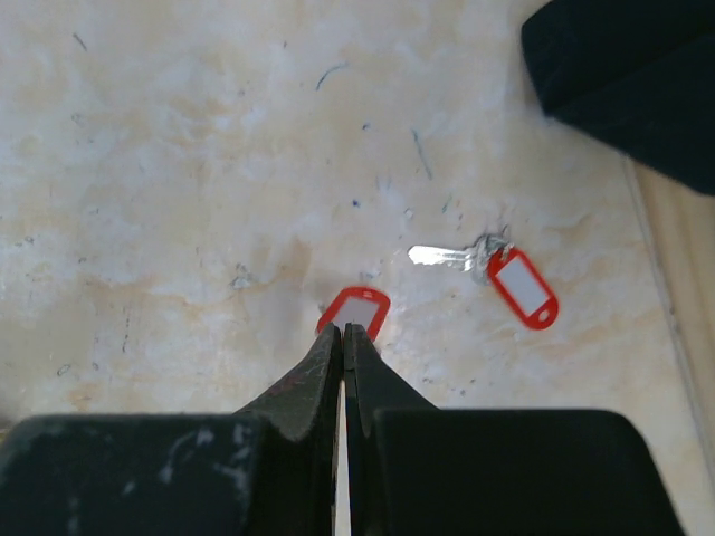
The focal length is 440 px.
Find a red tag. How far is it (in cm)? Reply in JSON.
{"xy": [512, 274], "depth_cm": 21.8}
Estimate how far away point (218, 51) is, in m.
0.188
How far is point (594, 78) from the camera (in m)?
0.173
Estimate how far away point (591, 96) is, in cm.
17.3
